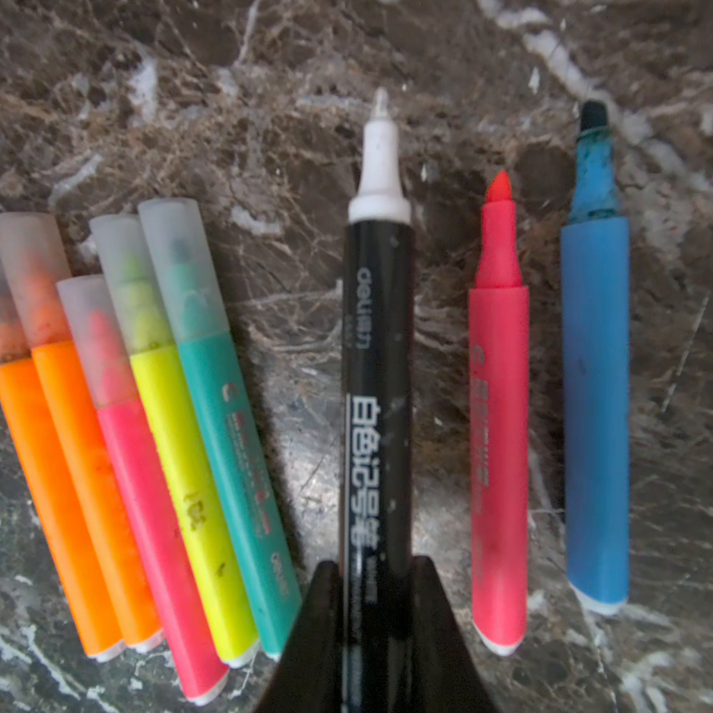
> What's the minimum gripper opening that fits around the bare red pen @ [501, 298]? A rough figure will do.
14mm.
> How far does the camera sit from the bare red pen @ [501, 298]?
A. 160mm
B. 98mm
B
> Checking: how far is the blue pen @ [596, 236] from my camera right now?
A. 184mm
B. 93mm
B
